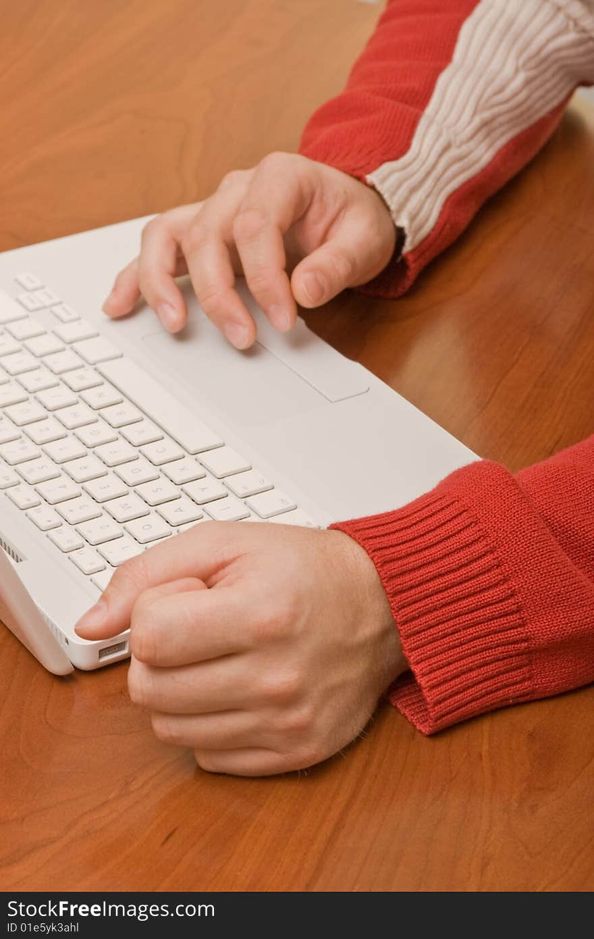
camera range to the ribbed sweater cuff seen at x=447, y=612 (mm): 736
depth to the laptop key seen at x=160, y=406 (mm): 845
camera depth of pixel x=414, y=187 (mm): 1025
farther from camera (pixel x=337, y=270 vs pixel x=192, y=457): pixel x=337, y=270
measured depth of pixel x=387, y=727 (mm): 730
